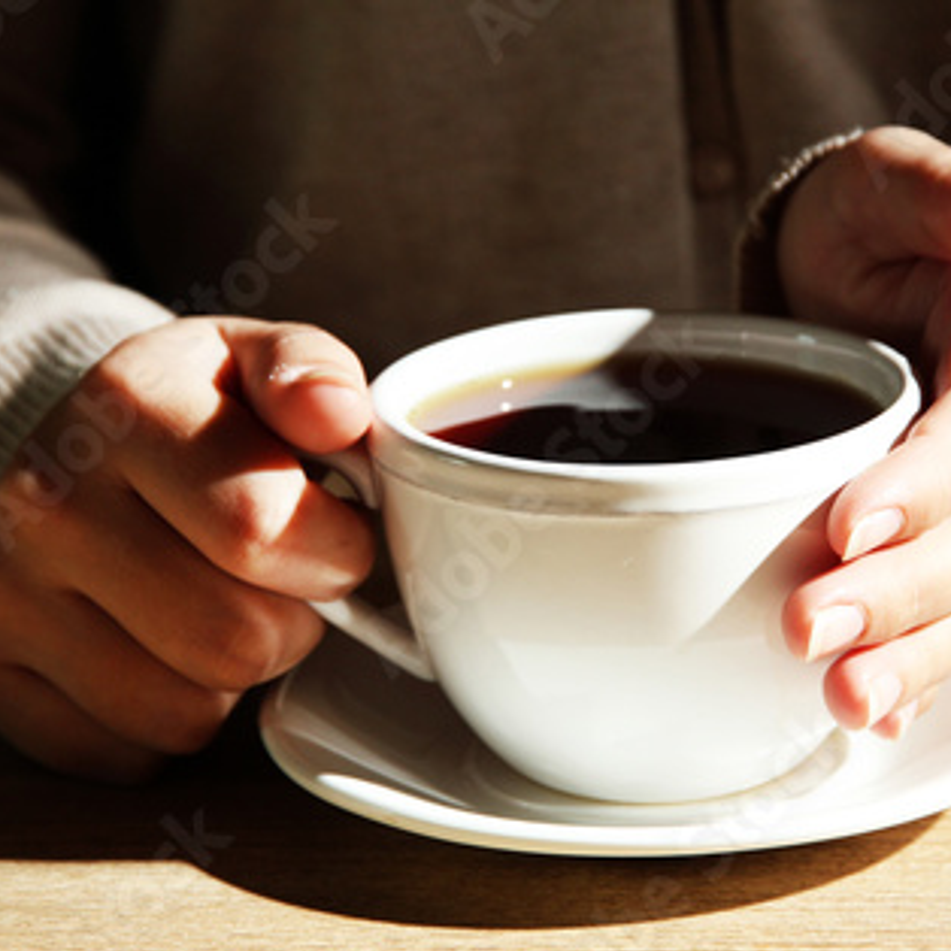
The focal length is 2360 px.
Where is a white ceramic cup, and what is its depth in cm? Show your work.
Position in the image: (616, 564)
Edge pixels: (319, 607), (828, 564)
Apparent size = sqrt((828 - 319)^2 + (607 - 564)^2) = 511 px
Actual size: about 9.6 cm
Distance from the camera = focal length * actual size / apparent size = 2360 * 9.6 / 511 = 44.3 cm
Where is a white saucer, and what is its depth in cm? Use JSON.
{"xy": [504, 810], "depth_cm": 46.7}
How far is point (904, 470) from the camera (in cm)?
44.8
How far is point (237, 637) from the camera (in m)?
0.478
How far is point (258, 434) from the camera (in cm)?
47.4
